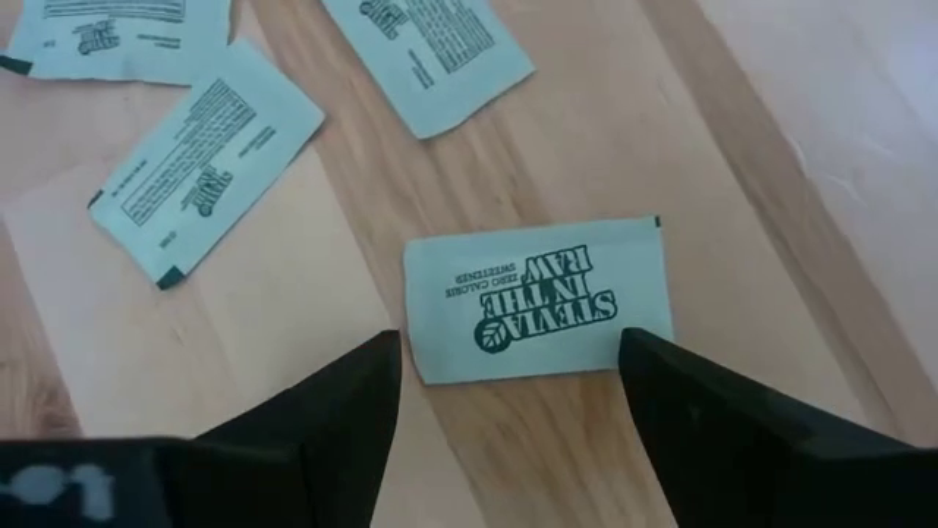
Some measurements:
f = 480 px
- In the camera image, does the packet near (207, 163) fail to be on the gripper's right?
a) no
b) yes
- b) yes
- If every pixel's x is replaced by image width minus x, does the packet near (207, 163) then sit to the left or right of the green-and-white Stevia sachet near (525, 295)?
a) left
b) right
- b) right
